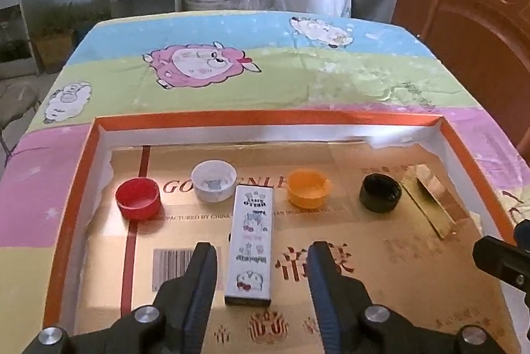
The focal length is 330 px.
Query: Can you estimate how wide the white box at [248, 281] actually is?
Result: ~23mm
